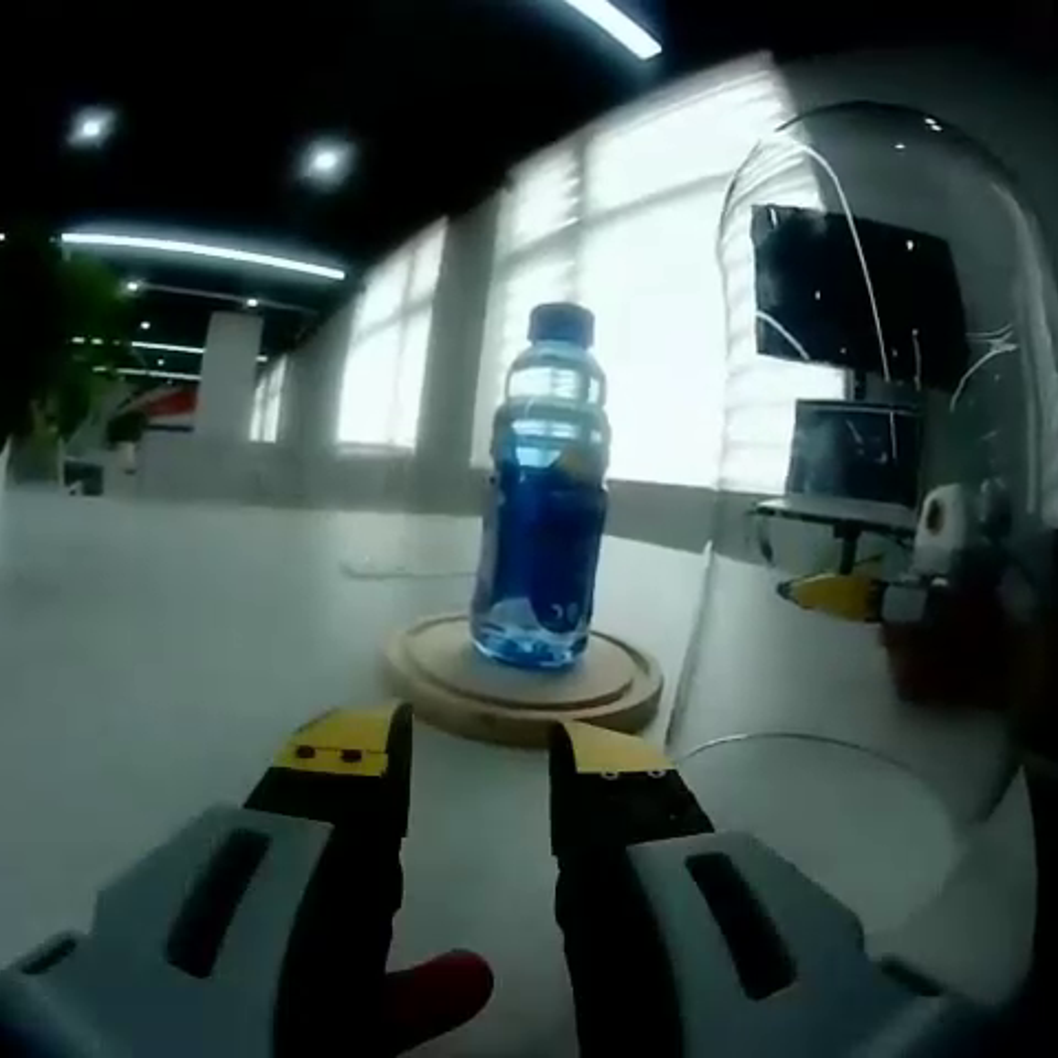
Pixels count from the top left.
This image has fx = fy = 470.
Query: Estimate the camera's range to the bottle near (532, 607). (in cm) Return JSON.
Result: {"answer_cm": 25.6}
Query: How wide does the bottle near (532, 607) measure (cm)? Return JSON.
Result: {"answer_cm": 6.3}
